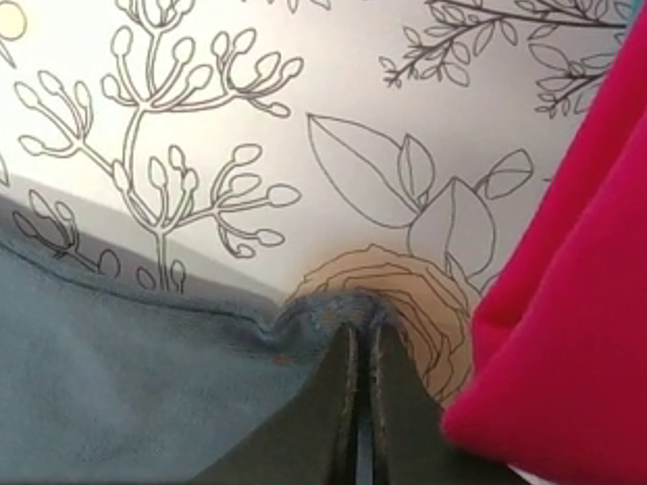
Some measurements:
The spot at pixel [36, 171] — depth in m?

about 0.156 m

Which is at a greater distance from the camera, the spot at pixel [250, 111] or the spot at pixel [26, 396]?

the spot at pixel [26, 396]

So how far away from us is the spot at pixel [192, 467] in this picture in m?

about 0.167 m

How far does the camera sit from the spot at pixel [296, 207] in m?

about 0.148 m

